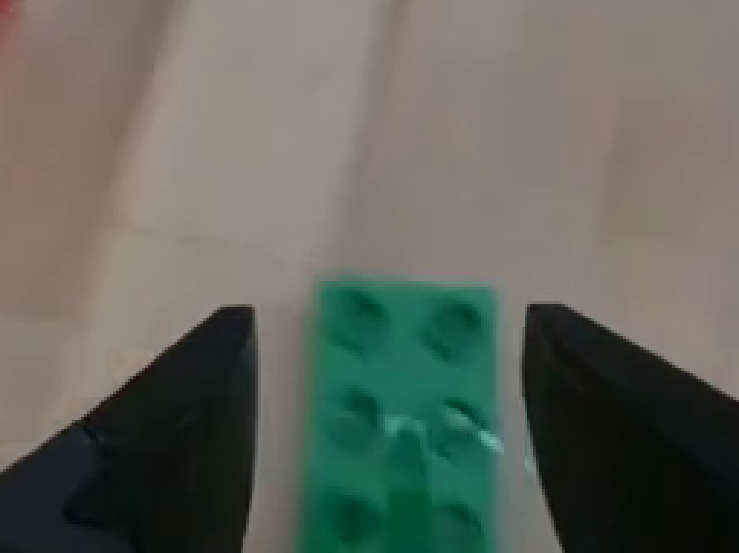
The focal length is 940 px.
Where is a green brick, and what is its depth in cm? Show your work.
Location: (398, 519)
Opposite edges: (305, 483), (494, 491)
Apparent size = √((494 - 305)² + (491 - 483)²) = 189 px
True size ≈ 2.5 cm
Distance from the camera = focal length × true size / apparent size = 940 × 2.5 / 189 = 12.4 cm
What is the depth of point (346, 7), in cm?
19.1
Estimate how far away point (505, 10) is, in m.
0.19
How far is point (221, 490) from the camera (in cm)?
8.3
